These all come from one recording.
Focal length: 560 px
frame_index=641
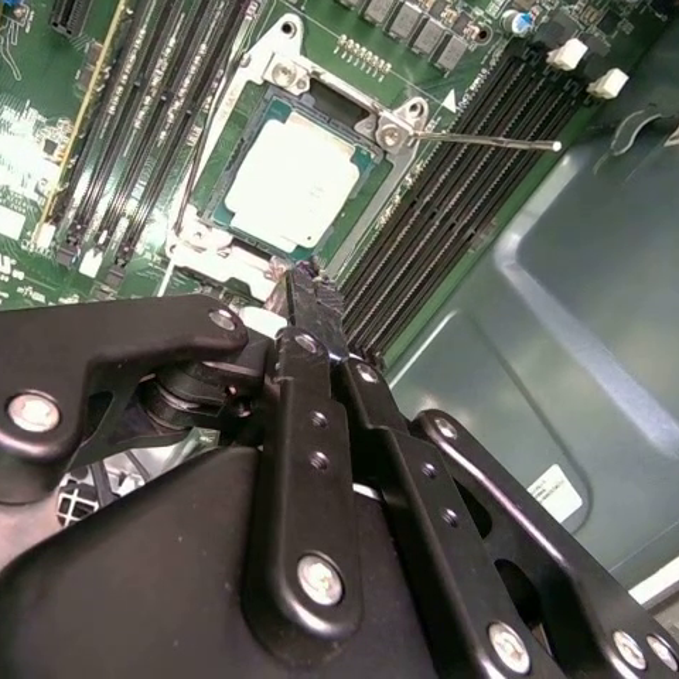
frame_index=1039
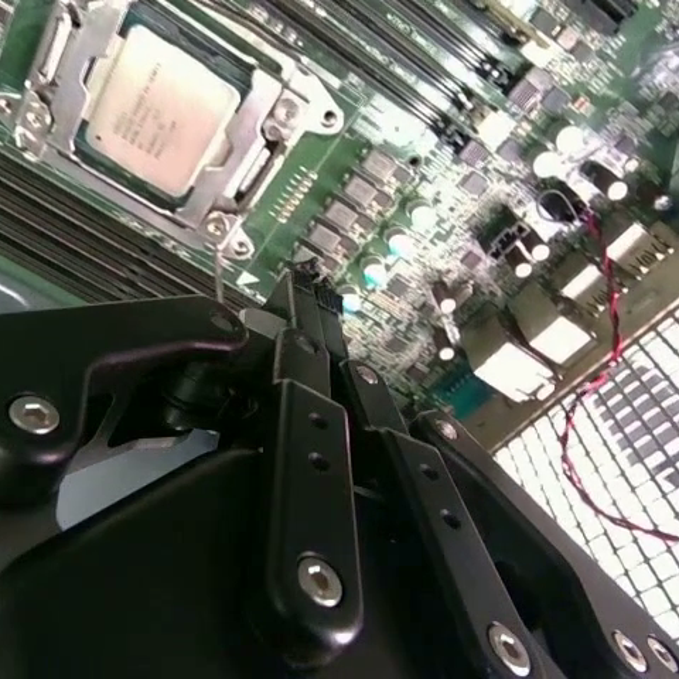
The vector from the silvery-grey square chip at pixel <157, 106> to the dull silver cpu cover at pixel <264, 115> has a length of 34 mm.
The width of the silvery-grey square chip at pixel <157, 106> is 39 mm.
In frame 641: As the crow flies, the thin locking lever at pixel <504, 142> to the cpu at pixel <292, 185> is 79 mm.
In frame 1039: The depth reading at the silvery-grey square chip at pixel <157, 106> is 178 mm.
